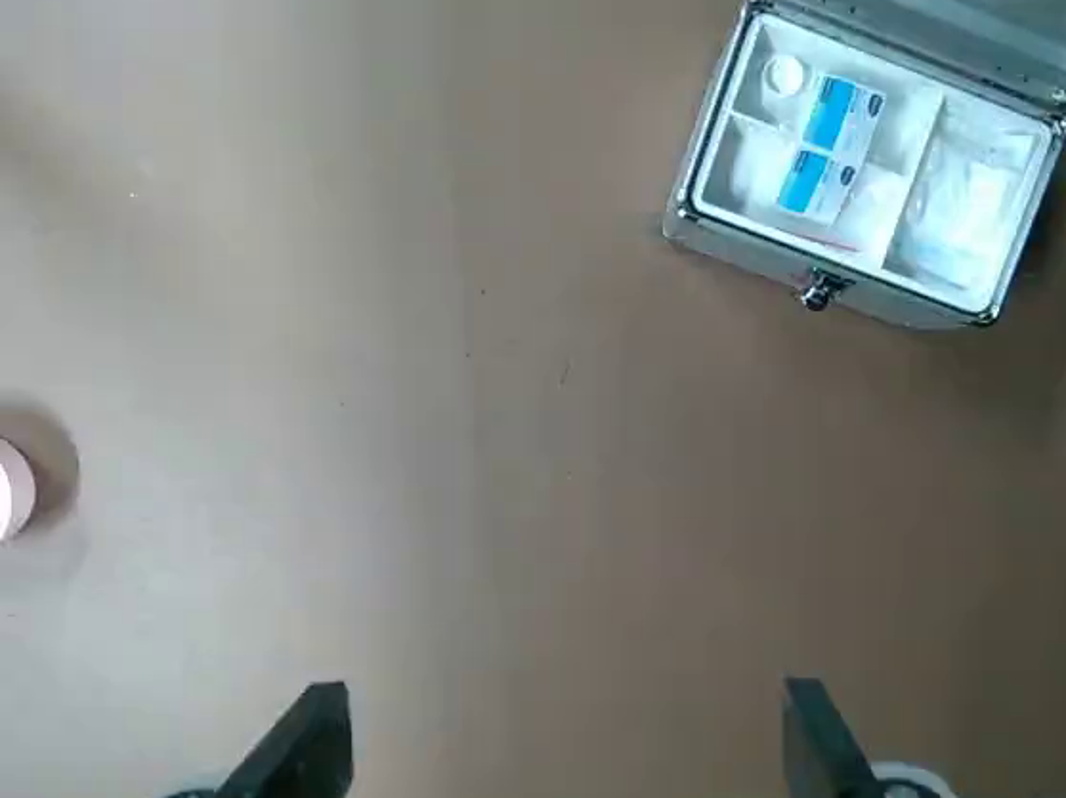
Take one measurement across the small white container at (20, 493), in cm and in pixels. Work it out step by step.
True span: about 6.9 cm
Opposite edges: (18, 451), (18, 533)
Span in pixels = 533 - 451 = 82 px
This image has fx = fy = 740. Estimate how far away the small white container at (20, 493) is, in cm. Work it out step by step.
Distance = focal length * true span / span in pixels = 740 * 6.9 / 82 = 62.3 cm
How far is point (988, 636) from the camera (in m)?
0.687
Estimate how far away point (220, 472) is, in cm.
64.2
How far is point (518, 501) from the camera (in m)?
0.656
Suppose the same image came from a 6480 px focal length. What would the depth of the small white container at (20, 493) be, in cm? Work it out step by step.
Distance = focal length * true span / span in pixels = 6480 * 6.9 / 82 = 545.3 cm
